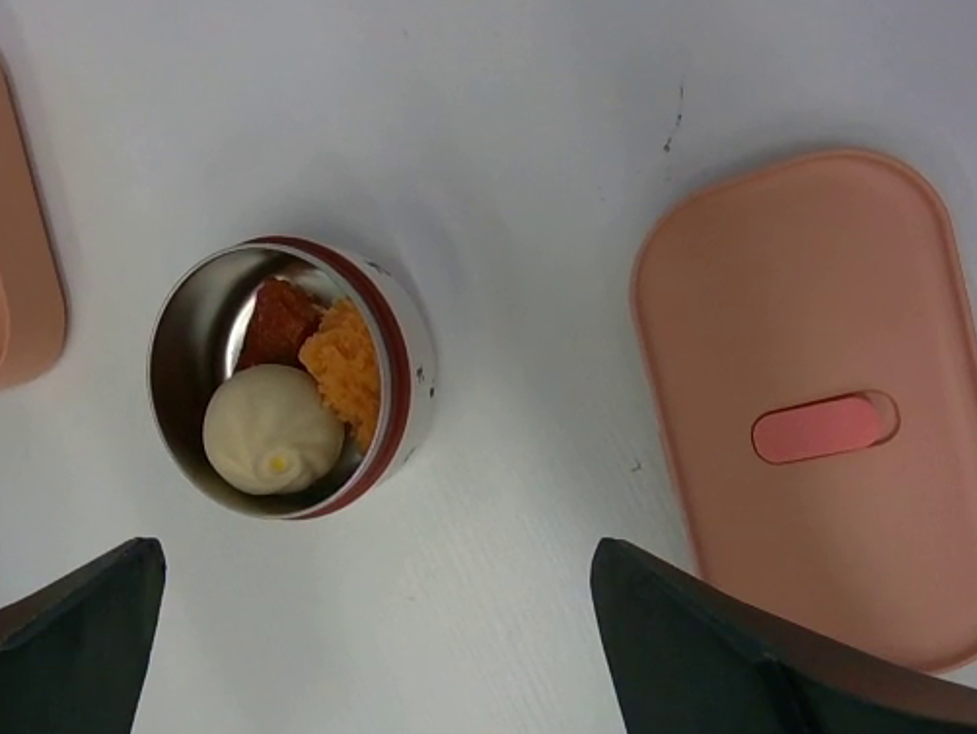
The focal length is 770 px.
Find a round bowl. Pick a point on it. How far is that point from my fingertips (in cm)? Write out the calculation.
Where the fingertips would meet: pixel (374, 555), depth ≈ 14.9 cm
Round bowl: pixel (201, 330), depth ≈ 32.9 cm
Forward = object depth − fingertip depth = 32.9 − 14.9 = 18.0 cm
Right of the fingertips ≈ -7.7 cm
Down from the fingertips ≈ -7.4 cm
Straight-line distance = √(forward² + right² + down²) = √(18.0² + (-7.7)² + (-7.4)²) = 20.9 cm
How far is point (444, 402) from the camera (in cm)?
33.0
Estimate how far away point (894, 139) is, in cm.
25.2
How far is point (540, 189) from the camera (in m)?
0.300
